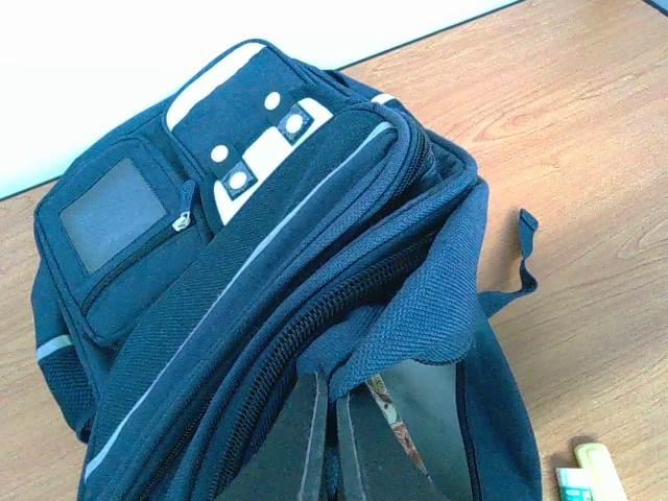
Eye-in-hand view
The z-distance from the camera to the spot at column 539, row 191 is 44.3 centimeters.
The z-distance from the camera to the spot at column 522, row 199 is 44.0 centimeters.
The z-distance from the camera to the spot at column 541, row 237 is 41.7 centimeters.
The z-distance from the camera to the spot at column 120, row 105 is 48.9 centimeters.
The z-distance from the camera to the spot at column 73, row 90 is 45.1 centimeters.
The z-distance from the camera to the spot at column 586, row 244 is 40.9 centimeters.
